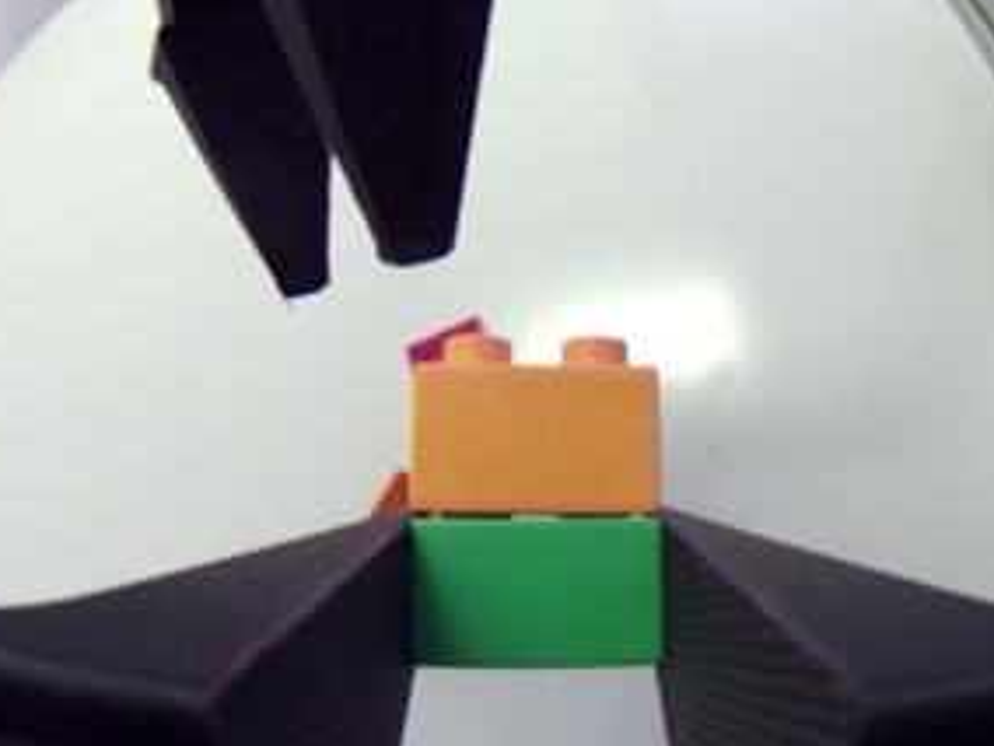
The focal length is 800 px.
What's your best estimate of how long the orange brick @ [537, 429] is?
32 mm

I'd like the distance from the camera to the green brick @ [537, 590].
98 mm

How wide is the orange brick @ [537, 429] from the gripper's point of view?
19 mm

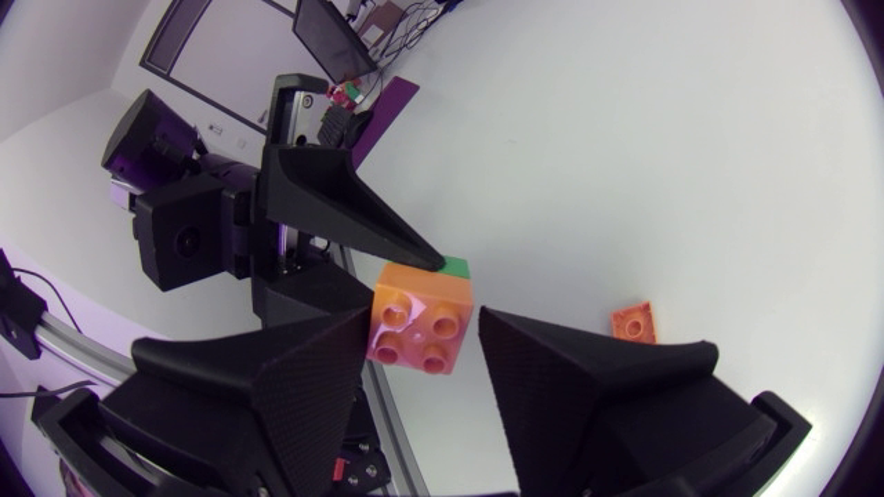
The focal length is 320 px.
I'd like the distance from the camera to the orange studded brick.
97 mm

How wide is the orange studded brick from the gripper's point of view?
31 mm

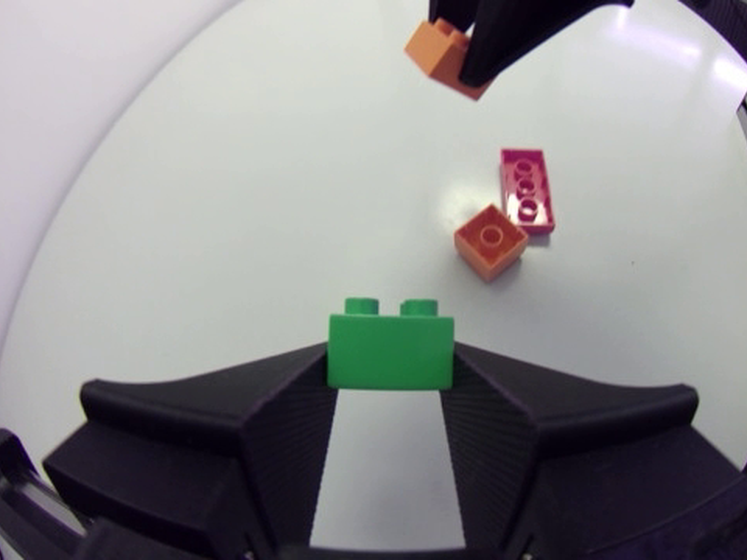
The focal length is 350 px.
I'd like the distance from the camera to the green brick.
98 mm

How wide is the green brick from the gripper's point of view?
21 mm

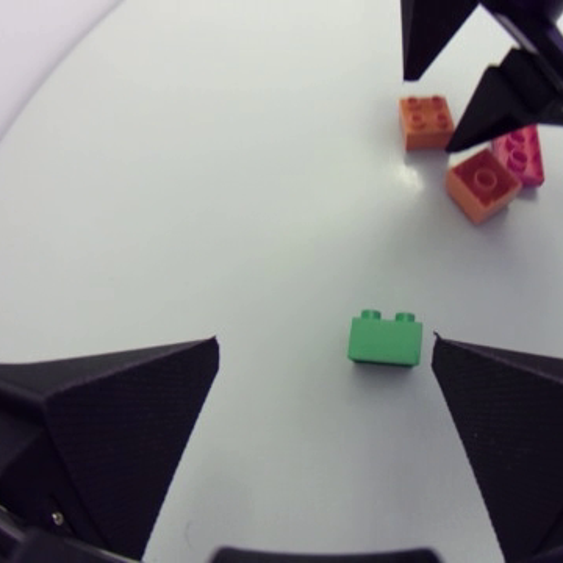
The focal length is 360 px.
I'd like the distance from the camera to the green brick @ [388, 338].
149 mm

